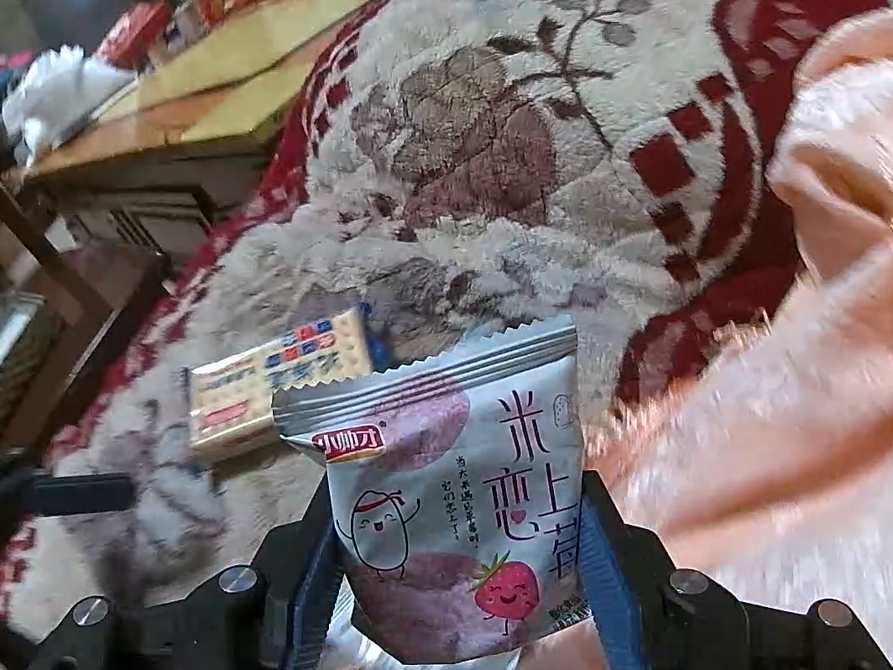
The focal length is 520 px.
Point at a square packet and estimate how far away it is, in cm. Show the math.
Position in the image: (455, 458)
Opposite edges: (339, 536), (582, 470)
Apparent span = sqrt((582 - 339)**2 + (536 - 470)**2) = 252 px
Physical span ~ 5.2 cm
Distance from the camera = focal length * physical span / apparent span = 520 * 5.2 / 252 = 10.7 cm
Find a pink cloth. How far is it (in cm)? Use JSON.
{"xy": [874, 454], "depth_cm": 12.4}
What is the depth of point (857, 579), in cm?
9.2
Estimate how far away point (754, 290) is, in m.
0.25
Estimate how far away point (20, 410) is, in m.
0.34
